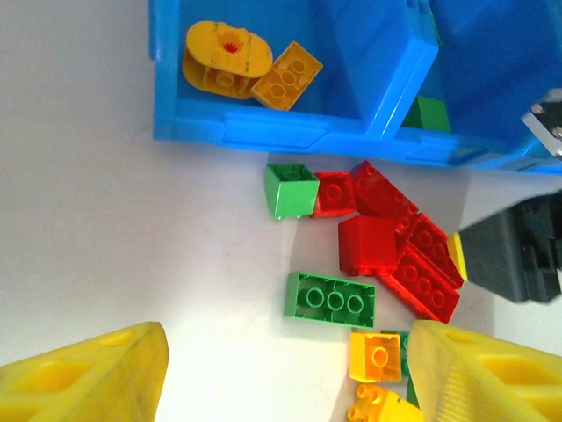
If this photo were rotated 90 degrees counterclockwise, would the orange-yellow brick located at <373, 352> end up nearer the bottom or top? top
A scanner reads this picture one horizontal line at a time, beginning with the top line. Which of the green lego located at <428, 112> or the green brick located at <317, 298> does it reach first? the green lego
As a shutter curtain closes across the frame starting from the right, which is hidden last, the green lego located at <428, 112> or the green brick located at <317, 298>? the green brick
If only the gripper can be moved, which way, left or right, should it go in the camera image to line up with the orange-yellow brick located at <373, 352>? right
